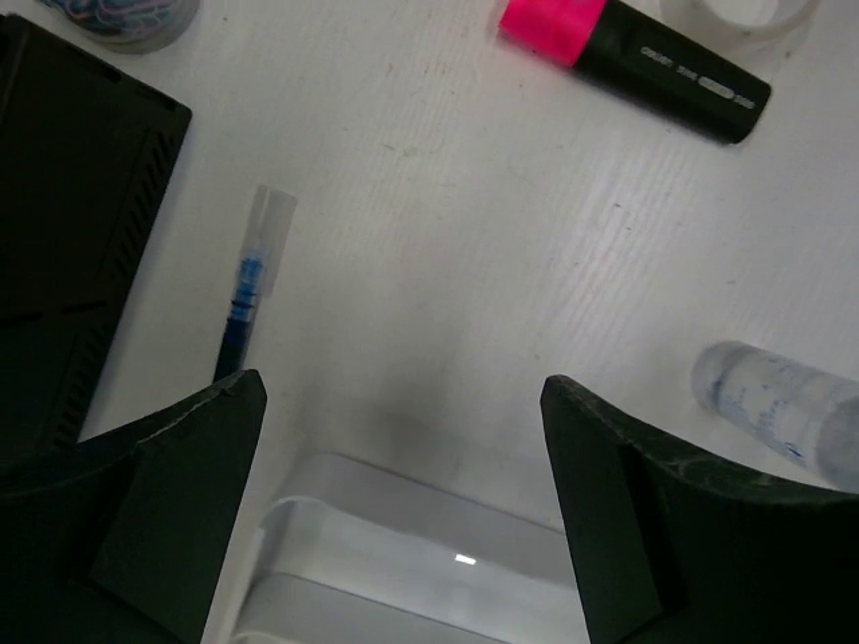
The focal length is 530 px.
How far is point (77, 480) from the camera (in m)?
0.073
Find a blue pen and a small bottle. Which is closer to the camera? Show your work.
Blue pen: pixel (273, 211), depth ≈ 21.9 cm
Small bottle: pixel (797, 408), depth ≈ 16.2 cm
Depths: 16.2 < 21.9
Answer: small bottle
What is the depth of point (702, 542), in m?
0.065
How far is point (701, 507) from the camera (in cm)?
6.5
